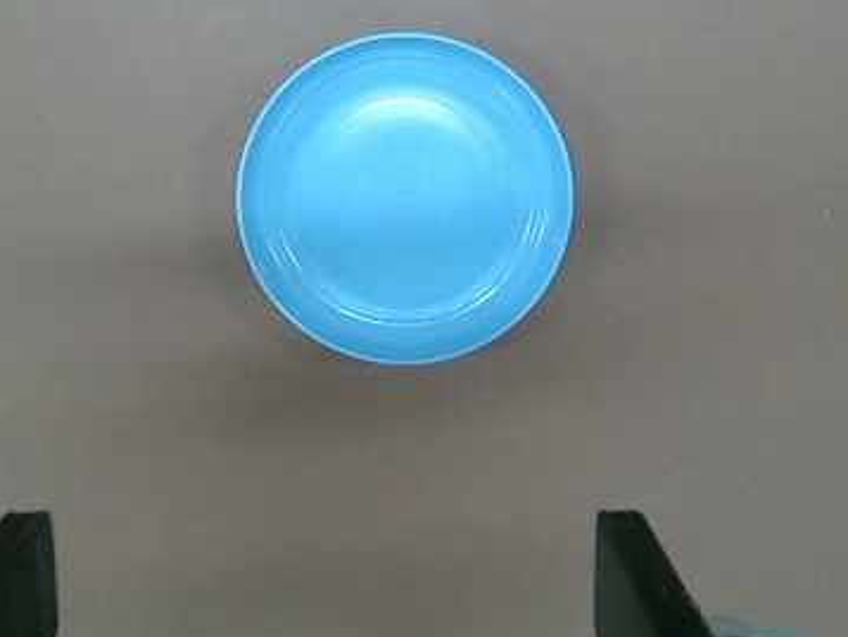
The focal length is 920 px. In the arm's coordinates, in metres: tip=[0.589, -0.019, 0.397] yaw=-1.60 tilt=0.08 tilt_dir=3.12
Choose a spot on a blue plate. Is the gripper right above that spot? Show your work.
Blue plate: at (407, 172)
Where the gripper would land: (367, 177)
Error right in the picture: about 0.024 m
Error up in the picture: about 0.003 m
Picture right, in the arm's axes = (cos(yaw), sin(yaw)) = (cos(-1.60), sin(-1.60)) = (-0.029, -1.000)
Picture up, in the arm's axes = (-sin(yaw), cos(yaw)) = (1.000, -0.029)
Move = error right * picture right + error up * picture up = 0.024 * (-0.029, -1.000) + 0.003 * (1.000, -0.029) = (0.002, -0.024) m
Goal = tip + move = (0.589, -0.019) + (0.002, -0.024) = (0.591, -0.043) m
Length of the move = sqrt(0.002^2 + (-0.024)^2) = 0.024 m
Lined up (within 0.02 m)? 0.024 >= 0.02, so no
